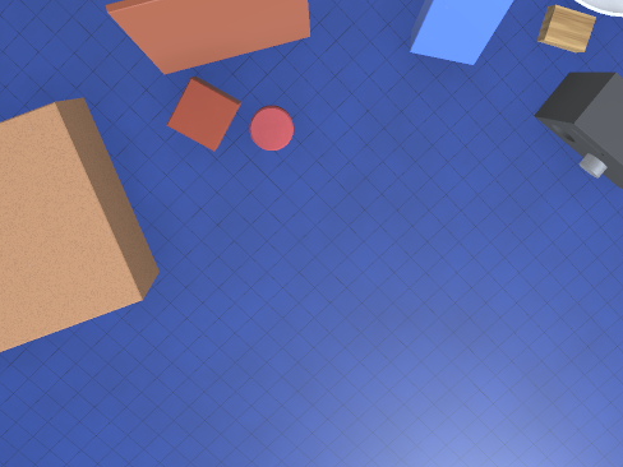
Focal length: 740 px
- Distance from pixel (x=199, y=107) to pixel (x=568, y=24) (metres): 0.273
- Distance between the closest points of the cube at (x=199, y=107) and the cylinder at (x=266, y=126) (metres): 0.012
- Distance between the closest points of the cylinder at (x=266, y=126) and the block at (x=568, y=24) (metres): 0.193
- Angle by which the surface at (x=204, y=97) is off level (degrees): 0
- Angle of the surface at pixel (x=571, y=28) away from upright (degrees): 90
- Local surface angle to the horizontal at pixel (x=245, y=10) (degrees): 76
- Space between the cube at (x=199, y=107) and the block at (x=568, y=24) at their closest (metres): 0.225
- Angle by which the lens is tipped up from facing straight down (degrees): 13
